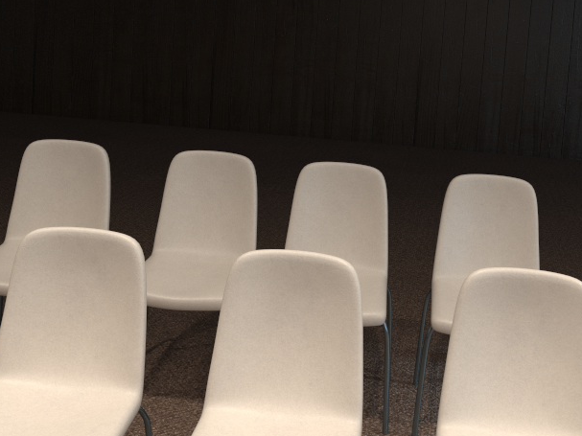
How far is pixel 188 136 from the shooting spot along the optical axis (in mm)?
8456

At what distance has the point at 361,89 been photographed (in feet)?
27.9

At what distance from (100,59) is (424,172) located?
3726 millimetres

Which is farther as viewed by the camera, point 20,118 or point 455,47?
point 20,118

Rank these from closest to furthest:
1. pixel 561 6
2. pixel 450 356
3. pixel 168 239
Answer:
pixel 450 356, pixel 168 239, pixel 561 6

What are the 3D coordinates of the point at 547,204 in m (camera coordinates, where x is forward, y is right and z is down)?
(6.57, 2.01, -0.09)

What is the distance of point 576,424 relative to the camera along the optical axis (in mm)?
2341

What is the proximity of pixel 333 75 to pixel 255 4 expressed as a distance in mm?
1081

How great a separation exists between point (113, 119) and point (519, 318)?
724cm

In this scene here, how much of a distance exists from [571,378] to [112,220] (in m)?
3.86

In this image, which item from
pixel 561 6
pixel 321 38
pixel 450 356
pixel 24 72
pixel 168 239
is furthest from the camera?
pixel 24 72

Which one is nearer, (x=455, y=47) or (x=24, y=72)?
(x=455, y=47)

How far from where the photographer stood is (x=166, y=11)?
28.3 ft

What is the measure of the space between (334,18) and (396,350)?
5.09 metres

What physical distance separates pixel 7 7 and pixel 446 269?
6.97 meters

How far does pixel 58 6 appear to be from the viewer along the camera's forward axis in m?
8.82

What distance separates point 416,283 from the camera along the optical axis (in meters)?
4.80

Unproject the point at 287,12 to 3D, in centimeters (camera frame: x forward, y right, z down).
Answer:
(842, -5, -207)

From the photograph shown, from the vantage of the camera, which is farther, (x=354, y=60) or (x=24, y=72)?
(x=24, y=72)

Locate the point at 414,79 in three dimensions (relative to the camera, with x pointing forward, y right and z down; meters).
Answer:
(8.37, 1.25, -1.39)

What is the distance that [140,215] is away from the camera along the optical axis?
582cm

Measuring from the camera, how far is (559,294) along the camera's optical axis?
233cm

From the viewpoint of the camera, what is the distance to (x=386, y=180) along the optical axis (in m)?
7.09
